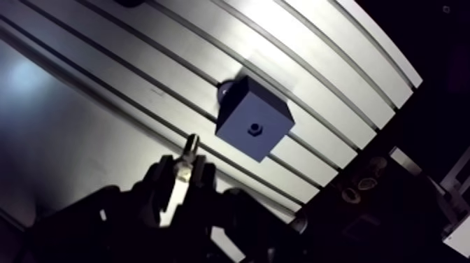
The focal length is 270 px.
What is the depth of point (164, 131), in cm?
42.6
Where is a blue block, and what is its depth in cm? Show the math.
Location: (255, 119)
Edges: (233, 146), (271, 93)
Size in pixels = sqrt((271 - 233)^2 + (146 - 93)^2) = 65 px
Actual size ≈ 8.6 cm
Distance = focal length * actual size / size in pixels = 270 * 8.6 / 65 = 35.7 cm
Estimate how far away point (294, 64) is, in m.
0.366
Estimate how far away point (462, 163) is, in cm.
154.5
